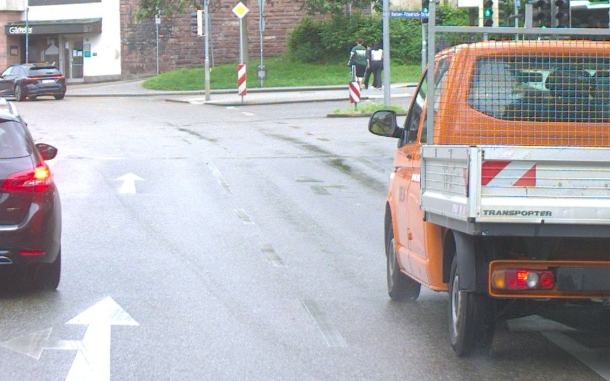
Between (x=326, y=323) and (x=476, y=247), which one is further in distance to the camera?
(x=326, y=323)

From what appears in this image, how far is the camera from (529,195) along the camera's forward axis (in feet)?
35.0

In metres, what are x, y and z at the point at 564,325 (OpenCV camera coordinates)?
(1.50, 0.78, 12.00)

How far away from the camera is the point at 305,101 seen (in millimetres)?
66404

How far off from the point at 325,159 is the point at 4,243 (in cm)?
2543

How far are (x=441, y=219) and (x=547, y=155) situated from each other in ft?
3.12

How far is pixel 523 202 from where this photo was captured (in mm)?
10711

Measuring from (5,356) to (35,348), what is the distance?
0.30 m

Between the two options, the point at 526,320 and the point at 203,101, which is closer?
the point at 526,320

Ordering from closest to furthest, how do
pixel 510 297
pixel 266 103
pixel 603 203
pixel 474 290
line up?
1. pixel 603 203
2. pixel 510 297
3. pixel 474 290
4. pixel 266 103

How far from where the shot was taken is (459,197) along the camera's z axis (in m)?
12.7

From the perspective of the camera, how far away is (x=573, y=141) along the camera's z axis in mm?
12953

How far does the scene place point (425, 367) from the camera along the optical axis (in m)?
12.0

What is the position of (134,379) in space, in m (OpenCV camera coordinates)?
(-0.93, 1.02, 11.22)

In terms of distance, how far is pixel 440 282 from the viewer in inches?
551

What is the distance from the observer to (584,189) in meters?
10.7

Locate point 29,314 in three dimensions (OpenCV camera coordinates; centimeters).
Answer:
(-193, 86, 1442)

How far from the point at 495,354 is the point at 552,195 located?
1175 millimetres

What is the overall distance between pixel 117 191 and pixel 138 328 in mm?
16946

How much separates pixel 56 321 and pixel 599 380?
425 centimetres

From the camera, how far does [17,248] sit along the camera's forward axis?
14.4 m

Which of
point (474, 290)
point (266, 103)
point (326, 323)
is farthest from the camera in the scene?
point (266, 103)
